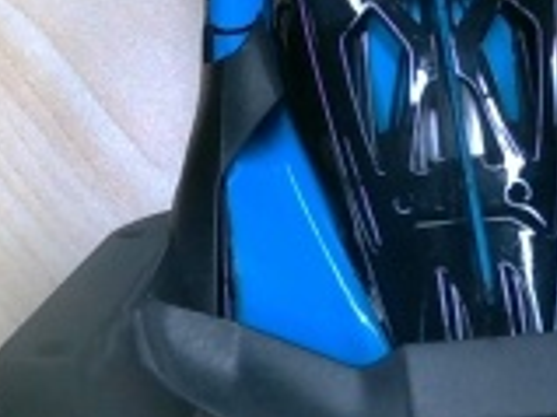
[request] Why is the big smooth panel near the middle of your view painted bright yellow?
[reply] It isn't yellow; it's blue.
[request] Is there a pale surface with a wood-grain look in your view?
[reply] Yes, at the upper left.
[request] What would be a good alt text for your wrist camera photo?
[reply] A close-up of a shiny blue and black object beside dark grey parts, above a pale wood-grain surface.
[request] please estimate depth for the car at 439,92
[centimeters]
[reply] 8.8 cm
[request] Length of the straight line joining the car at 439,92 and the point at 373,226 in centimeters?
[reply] 1.8 cm
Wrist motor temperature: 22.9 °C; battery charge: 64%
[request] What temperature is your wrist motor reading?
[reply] 22.9 °C
